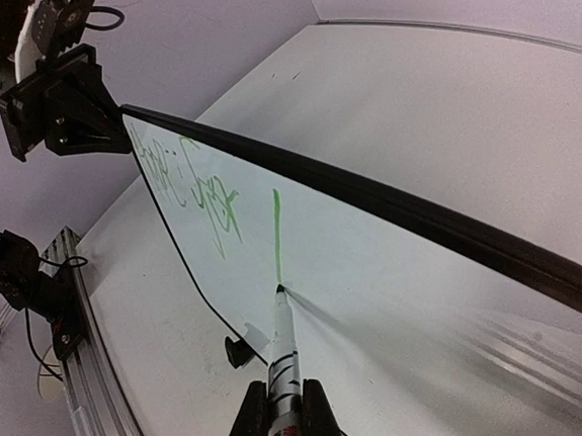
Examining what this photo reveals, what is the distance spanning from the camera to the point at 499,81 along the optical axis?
14.59 inches

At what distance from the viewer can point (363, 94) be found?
0.472 metres

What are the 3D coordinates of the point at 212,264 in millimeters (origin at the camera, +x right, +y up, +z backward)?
(-54, -32, -231)

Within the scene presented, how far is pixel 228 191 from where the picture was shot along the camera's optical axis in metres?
0.135

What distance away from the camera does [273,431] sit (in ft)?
0.239

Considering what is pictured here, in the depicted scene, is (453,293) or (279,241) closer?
(453,293)

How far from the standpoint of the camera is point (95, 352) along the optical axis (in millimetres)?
384

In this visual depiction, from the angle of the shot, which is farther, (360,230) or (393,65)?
(393,65)

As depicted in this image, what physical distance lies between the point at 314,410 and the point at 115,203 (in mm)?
637

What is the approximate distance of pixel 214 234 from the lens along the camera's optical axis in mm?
186

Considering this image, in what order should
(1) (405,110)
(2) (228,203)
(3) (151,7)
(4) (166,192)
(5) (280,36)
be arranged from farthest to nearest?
(5) (280,36) > (3) (151,7) > (1) (405,110) > (4) (166,192) > (2) (228,203)

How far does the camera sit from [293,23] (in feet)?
2.358

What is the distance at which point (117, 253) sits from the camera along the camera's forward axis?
50.6 cm

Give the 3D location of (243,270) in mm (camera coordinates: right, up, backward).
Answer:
(-25, -28, -180)

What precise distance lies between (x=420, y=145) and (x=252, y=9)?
0.510 meters

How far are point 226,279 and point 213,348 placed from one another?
0.475ft

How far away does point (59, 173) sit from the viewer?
0.546m

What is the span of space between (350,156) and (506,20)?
0.371 meters

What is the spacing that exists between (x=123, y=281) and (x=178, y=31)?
1.529ft

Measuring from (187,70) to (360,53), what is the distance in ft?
1.089

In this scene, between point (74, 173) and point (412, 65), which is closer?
point (412, 65)

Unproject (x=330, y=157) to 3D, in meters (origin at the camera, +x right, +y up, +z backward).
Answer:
(0.048, 0.074, -0.421)

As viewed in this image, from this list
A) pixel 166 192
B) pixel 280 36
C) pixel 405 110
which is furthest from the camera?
pixel 280 36
